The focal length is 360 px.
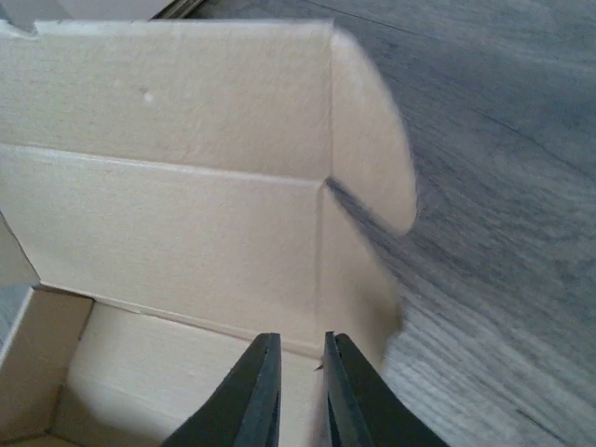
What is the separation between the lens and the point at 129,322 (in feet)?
0.828

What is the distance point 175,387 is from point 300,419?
0.083 metres

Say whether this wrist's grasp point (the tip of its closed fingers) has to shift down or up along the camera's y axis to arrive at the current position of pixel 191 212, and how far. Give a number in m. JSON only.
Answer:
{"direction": "up", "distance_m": 0.039}

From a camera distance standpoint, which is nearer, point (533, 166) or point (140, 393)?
point (533, 166)

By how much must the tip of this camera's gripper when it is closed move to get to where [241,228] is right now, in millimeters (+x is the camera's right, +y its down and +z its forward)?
(-22, -32, 44)

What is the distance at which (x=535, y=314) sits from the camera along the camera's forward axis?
197mm

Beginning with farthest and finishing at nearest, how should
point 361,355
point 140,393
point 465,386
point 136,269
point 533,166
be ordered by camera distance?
point 140,393 > point 533,166 > point 465,386 > point 136,269 > point 361,355

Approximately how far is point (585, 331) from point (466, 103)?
0.490 feet

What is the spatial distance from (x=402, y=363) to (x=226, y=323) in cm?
10.3

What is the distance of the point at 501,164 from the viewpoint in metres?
0.222

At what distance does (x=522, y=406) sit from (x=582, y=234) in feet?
0.327

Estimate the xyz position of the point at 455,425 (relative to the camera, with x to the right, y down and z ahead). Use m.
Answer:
(0.086, 0.108, 0.193)

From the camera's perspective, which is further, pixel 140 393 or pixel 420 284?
pixel 140 393

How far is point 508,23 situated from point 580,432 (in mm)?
248

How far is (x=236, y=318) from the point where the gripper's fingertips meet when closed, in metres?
0.093

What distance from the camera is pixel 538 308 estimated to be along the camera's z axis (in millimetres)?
197

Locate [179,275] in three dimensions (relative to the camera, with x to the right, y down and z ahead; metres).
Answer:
(-0.055, 0.024, 0.169)

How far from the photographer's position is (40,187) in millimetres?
162

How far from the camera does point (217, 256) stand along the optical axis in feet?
0.504

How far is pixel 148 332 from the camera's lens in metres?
0.247

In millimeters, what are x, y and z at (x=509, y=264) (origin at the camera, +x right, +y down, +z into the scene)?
(122, 24, 206)

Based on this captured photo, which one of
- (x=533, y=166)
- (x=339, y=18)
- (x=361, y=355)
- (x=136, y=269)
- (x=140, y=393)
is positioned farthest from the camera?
(x=339, y=18)

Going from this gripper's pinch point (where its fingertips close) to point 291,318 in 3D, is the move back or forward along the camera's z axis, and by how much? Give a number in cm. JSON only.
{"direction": "forward", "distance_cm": 7.4}

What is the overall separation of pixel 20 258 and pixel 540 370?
28.8 centimetres

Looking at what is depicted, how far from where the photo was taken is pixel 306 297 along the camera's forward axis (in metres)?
0.158

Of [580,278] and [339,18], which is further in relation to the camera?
[339,18]

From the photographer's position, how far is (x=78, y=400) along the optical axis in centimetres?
24.7
